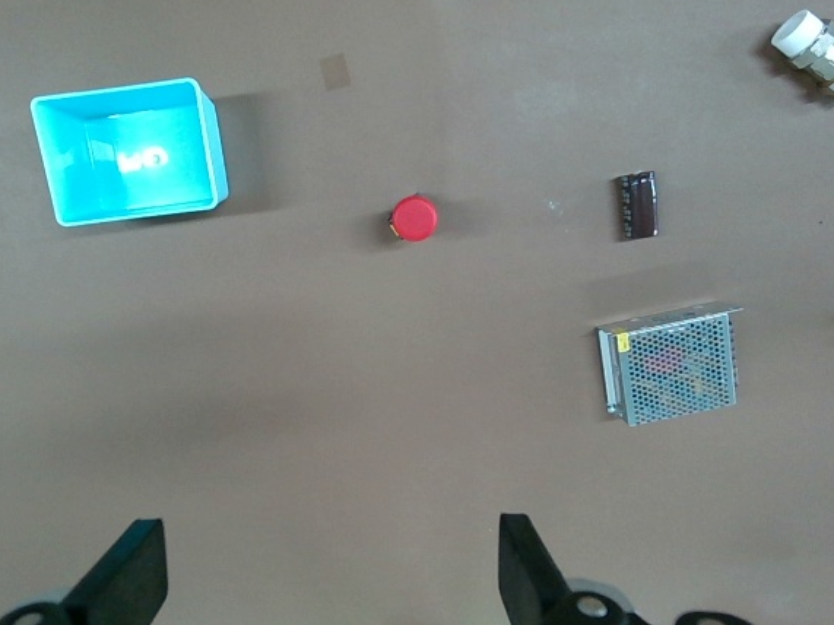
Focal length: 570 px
camera view, up or down, to get the fingers pointed at the button
up
Range to the button?
0.49 m
Does the button sit on the left-hand side of the gripper in this picture?
no
